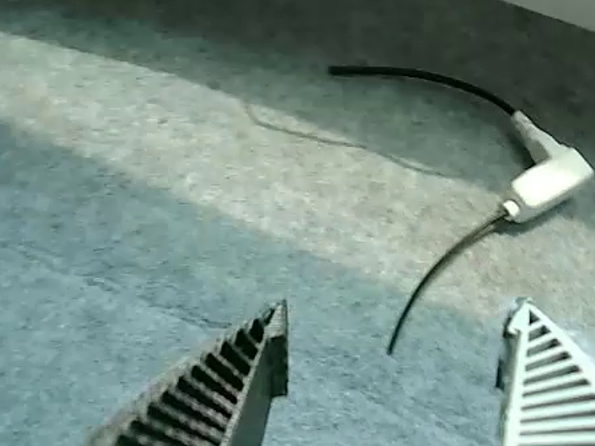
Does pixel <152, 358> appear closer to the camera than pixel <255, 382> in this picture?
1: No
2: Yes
1

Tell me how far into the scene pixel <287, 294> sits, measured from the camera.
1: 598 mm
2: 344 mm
2

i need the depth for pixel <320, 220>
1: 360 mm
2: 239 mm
1

